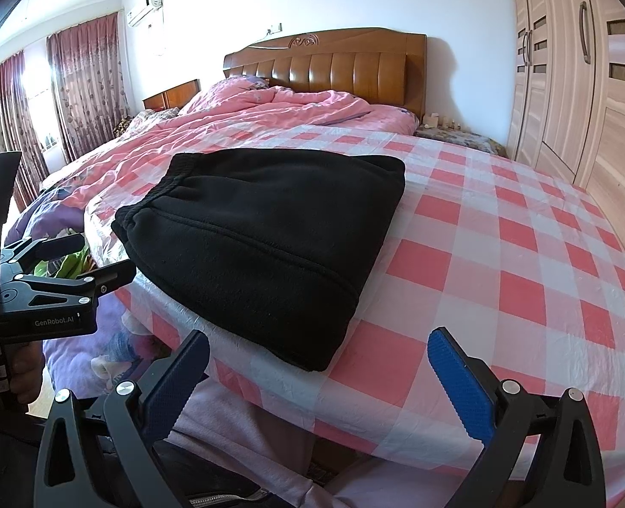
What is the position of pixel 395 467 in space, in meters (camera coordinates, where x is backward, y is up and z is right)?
(-0.202, -0.227, 0.087)

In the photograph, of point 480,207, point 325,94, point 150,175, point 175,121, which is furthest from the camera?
point 325,94

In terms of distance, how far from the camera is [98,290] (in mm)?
131

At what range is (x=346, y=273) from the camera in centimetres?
18.0

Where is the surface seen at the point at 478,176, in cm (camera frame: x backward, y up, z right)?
(-38.8, 13.9, 29.3)

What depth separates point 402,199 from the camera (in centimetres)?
33.6

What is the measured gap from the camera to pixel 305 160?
31.5cm

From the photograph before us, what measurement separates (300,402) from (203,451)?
13.6 cm

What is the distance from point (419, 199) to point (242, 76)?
212.8 cm

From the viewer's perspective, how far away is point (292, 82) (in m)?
1.738

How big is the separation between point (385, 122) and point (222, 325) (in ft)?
4.216

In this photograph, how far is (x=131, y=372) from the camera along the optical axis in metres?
0.295

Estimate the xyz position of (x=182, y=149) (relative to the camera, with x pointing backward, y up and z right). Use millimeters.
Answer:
(-649, 299, -374)

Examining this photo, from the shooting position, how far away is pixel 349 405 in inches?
6.27

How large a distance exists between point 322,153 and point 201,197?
0.516ft

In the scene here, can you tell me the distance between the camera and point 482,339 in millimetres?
174

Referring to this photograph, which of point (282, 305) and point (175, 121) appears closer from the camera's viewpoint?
point (282, 305)

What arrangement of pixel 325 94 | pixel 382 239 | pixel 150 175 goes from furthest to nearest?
pixel 325 94 → pixel 150 175 → pixel 382 239

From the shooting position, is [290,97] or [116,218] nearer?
[116,218]

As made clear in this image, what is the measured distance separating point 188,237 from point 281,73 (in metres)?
2.109

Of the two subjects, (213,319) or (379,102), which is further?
(379,102)

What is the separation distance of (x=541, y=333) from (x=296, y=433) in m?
0.284

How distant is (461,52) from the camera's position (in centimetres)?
114.1
